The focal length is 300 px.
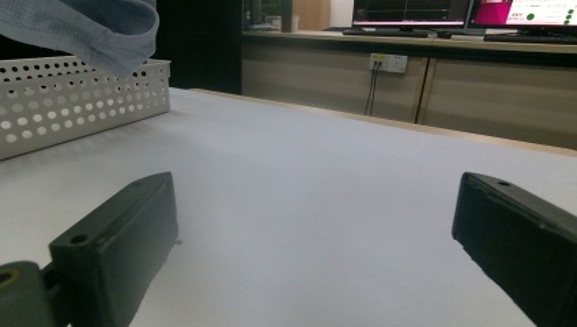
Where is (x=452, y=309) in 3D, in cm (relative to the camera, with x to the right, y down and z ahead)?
(9.6, 8.6, 17.1)

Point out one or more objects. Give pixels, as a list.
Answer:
- monitors (464, 12)

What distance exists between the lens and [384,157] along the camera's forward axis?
355 mm

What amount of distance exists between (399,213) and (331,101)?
1442mm

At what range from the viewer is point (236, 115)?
49.6 cm

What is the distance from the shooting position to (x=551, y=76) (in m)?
1.165

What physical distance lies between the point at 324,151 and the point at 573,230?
307 millimetres

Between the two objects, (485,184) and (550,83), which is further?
(550,83)

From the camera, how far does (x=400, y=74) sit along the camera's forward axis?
1.415 m

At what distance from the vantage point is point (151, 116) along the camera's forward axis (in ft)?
1.581

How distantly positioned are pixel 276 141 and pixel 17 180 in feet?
0.920

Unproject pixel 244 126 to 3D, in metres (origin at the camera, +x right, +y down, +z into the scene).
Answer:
(-0.066, -0.056, 0.447)

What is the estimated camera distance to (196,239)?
222mm

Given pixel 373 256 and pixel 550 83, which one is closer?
pixel 373 256

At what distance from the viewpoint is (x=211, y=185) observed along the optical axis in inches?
11.43

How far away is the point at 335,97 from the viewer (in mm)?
1617

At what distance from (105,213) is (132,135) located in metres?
0.385

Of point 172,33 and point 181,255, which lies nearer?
point 181,255
